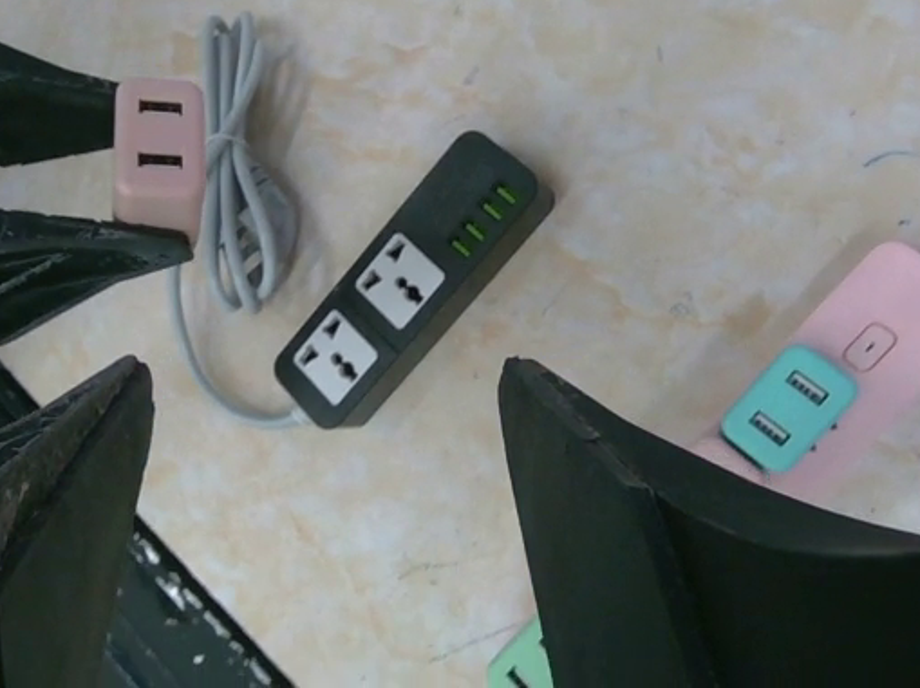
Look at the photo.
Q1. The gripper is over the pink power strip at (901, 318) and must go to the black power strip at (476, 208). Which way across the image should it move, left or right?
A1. left

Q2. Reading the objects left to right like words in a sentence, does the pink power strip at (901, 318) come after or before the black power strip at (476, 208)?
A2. after

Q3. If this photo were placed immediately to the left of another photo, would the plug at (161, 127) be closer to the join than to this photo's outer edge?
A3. no

